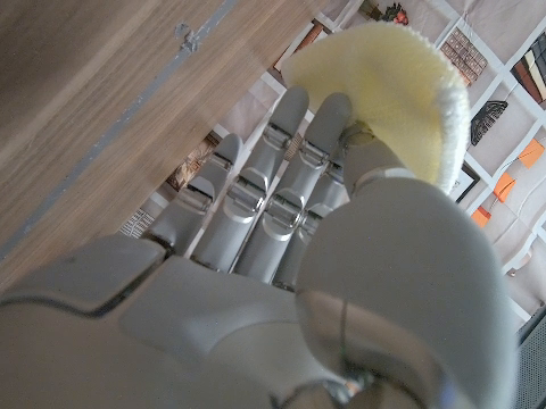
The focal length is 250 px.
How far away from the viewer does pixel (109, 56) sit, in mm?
Maybe 212 mm.
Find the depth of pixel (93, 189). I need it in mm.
Somewhere near 337 mm.
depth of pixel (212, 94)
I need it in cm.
42.4 cm.
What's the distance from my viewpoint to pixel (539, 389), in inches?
It's roughly 39.5 in from the lens.
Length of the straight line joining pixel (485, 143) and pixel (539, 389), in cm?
approx 112.4 cm
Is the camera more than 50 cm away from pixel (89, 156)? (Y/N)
N
